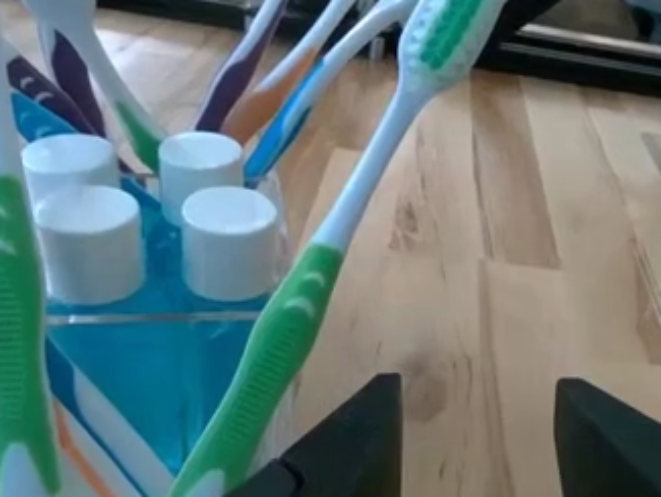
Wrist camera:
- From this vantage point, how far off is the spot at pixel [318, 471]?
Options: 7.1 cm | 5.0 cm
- 7.1 cm
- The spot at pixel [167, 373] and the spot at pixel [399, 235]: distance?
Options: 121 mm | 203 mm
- 203 mm
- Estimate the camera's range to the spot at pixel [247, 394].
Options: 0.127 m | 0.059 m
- 0.127 m
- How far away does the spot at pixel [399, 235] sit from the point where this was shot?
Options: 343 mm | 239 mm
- 343 mm
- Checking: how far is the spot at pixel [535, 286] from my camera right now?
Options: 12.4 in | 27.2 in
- 12.4 in
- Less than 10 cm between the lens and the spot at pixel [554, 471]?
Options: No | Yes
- No
